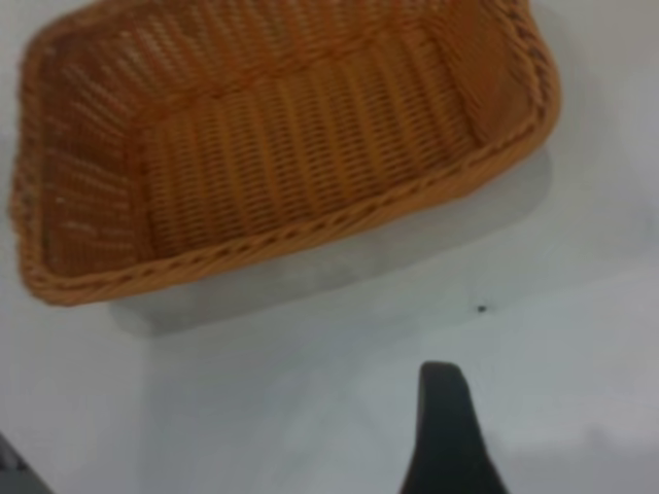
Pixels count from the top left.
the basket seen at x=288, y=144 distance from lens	0.423 meters
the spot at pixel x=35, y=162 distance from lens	0.358 meters
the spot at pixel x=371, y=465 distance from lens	0.343 meters
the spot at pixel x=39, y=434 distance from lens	0.398 meters
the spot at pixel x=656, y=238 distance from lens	0.349 meters
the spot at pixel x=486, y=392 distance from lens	0.342 meters
